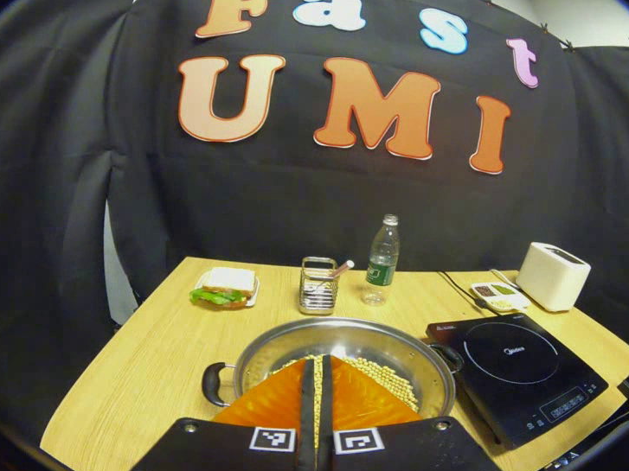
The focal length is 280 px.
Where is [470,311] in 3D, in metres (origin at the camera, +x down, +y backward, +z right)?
(0.221, -0.594, 0.391)

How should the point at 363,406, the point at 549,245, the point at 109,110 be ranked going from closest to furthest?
the point at 363,406 → the point at 109,110 → the point at 549,245

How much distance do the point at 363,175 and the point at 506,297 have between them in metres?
0.588

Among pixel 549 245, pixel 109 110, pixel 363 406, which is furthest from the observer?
pixel 549 245

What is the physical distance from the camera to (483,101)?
2.321ft

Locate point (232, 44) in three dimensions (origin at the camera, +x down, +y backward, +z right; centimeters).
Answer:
(-65.7, -62.3, -25.0)

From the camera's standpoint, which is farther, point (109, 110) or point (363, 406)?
point (109, 110)

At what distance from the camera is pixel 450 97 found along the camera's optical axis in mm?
709

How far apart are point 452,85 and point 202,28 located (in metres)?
0.838

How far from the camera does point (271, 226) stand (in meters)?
0.860

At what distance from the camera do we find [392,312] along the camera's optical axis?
59.7 centimetres

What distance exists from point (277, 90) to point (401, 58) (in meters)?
0.409

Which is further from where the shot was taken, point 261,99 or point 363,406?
point 261,99

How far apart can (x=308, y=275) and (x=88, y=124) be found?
2.619 feet

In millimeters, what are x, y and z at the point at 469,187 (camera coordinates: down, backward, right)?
(-179, -823, 526)

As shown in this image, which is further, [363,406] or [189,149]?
[189,149]

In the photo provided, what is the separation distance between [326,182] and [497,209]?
0.644m

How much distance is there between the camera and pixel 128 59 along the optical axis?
55.3 cm

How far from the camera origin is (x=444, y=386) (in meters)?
0.283

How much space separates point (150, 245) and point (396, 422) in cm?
94.7

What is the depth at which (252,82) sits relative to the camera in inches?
26.89

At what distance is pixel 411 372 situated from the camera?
1.132ft

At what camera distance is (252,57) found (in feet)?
2.126
